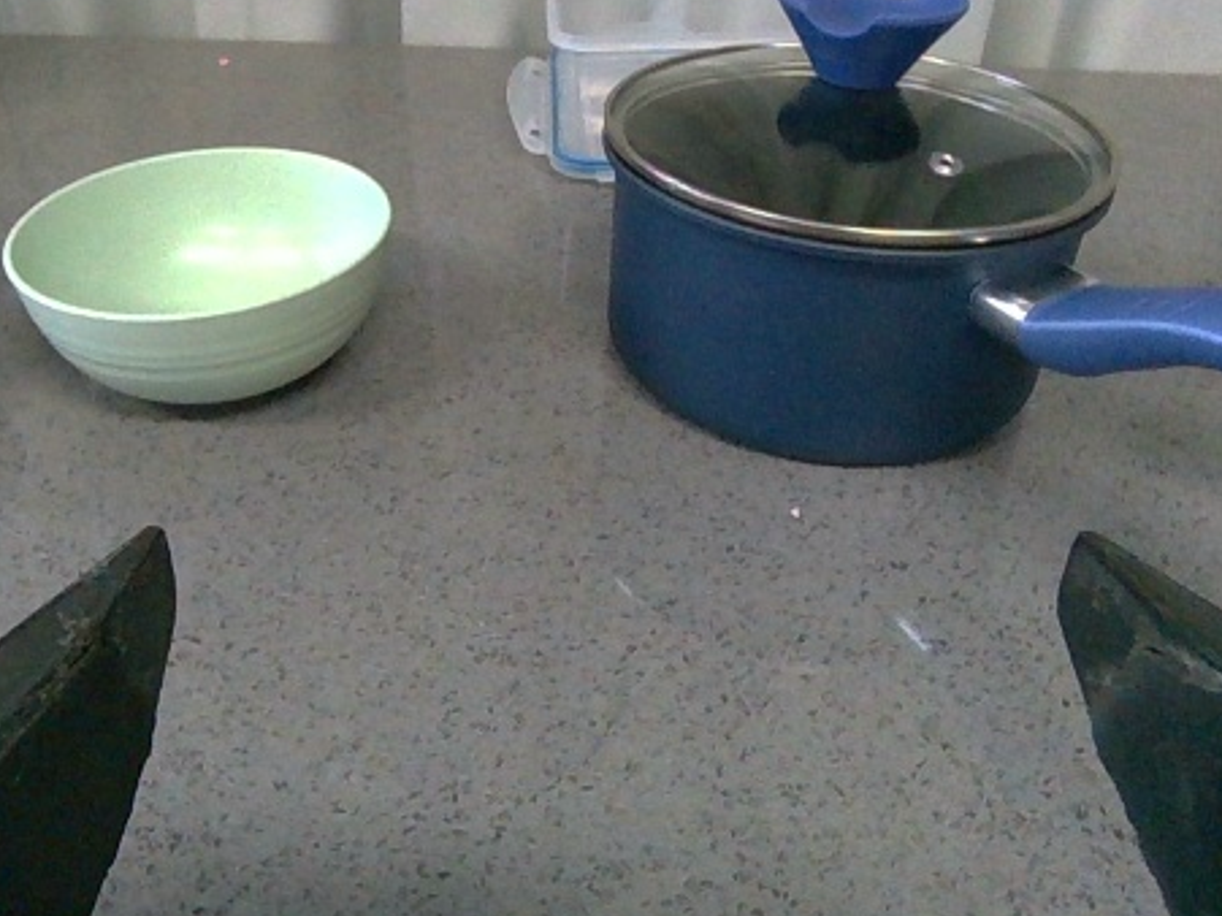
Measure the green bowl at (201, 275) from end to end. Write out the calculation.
Physical size ≈ 12.2 cm
Edges: (9, 276), (380, 276)
Apparent size = 380 - 9 = 371 px
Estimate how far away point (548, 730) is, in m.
0.26
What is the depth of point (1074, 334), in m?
0.28
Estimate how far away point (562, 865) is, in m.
0.23
